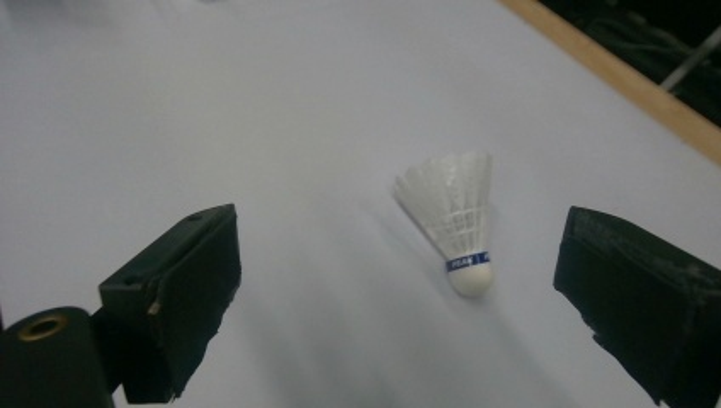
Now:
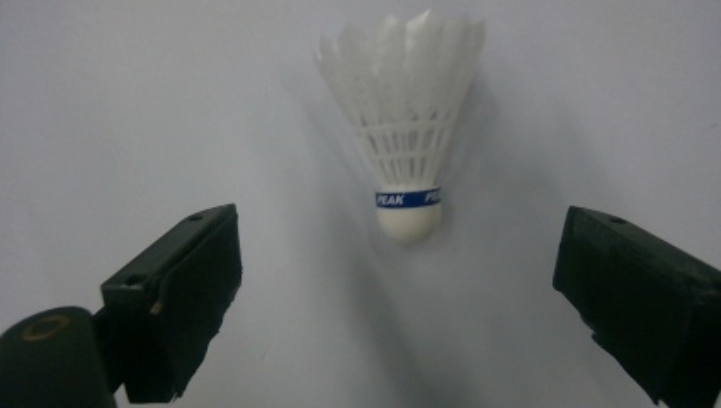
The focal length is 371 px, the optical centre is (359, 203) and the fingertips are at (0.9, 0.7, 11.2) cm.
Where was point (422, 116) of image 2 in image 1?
[474, 205]
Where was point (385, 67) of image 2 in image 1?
[455, 178]
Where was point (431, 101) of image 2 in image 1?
[479, 195]
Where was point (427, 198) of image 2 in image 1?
[484, 257]
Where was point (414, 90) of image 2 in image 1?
[469, 190]
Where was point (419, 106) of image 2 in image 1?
[471, 199]
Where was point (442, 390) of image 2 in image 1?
out of view
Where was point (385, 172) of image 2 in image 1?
[454, 245]
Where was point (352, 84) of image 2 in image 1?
[432, 191]
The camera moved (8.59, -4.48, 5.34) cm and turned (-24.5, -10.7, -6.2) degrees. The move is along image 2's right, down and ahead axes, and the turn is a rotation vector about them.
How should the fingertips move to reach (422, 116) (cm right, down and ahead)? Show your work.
Match in image 1: (474, 205)
Lens distortion: small
Without the rotation = (474, 205) rotated by (24.5, 10.7, 6.2) degrees = (580, 49)
Disparity in x = 580 - 422 = 158 px
Pixels from centre = 580 - 359 = 221 px
Depth = (focal length * move right - pixels from centre * move ahead) / disparity = (371 * 8.59 - 221 * 5.34) / 158 = (3186.89 - 1180.14) / 158 = 2006.75 / 158 = 12.7 cm
Right of the camera = (x - centre x) * depth / focal length = (422 - 359) * 12.7 / 371 = 2.2 cm
Down from the camera = (y - centre y) * depth / focal length = (116 - 203) * 12.7 / 371 = -3.0 cm
Offset = (right, down, depth) - fingertips = (2.2, -3.0, 12.7) - (0.9, 0.7, 11.2) = (1.3, -3.7, 1.5) cm
Between the fingers? no
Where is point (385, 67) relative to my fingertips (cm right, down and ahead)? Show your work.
Match in image 1: (455, 178)
Lens distortion: small
Without the rotation = (455, 178) rotated by (24.5, 10.7, 6.2) degrees = (566, 12)
Disparity in x = 566 - 385 = 181 px
Pixels from centre = 566 - 359 = 207 px
Depth = (focal length * move right - pixels from centre * move ahead) / disparity = (371 * 8.59 - 207 * 5.34) / 181 = (3186.89 - 1105.38) / 181 = 2081.51 / 181 = 11.5 cm
Right of the camera = (x - centre x) * depth / focal length = (385 - 359) * 11.5 / 371 = 0.8 cm
Down from the camera = (y - centre y) * depth / focal length = (67 - 203) * 11.5 / 371 = -4.2 cm
Offset = (right, down, depth) - fingertips = (0.8, -4.2, 11.5) - (0.9, 0.7, 11.2) = (-0.1, -4.9, 0.3) cm
Between the fingers? no
